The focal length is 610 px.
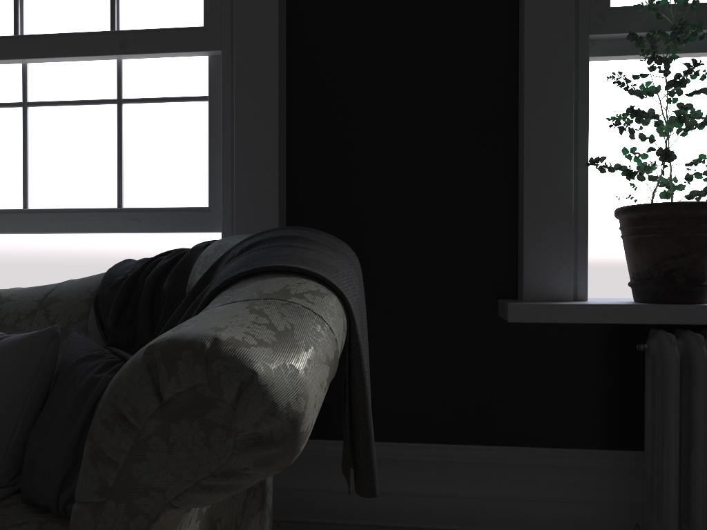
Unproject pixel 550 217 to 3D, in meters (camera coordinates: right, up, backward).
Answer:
(0.73, 0.22, -2.27)

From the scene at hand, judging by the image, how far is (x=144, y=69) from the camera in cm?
256

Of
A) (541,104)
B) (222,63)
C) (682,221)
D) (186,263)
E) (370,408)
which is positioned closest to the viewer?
(370,408)

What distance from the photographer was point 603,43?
7.59 ft

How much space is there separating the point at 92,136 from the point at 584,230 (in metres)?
2.03

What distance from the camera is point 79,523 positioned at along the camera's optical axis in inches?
34.3

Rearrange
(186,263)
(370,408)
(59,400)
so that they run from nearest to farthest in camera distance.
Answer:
(370,408) < (59,400) < (186,263)

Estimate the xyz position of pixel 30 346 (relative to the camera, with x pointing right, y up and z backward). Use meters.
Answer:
(-0.82, -0.18, -1.56)

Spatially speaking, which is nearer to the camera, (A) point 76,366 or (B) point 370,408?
(B) point 370,408

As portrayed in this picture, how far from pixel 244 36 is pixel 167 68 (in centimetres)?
39

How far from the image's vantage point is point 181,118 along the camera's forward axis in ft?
8.35

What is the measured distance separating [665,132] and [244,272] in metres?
1.80

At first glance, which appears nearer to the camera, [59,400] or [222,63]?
[59,400]

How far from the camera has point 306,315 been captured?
1.01m

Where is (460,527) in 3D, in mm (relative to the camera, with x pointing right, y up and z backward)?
(421, -988, -2415)

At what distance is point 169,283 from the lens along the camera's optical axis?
68.6 inches

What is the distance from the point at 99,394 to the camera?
1.49 metres

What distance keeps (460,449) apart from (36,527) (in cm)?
157

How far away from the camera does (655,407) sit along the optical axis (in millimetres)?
2101

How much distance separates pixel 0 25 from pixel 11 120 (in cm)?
39

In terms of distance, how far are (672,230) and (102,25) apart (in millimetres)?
2326

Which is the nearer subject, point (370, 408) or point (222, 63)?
point (370, 408)

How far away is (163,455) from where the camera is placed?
839mm
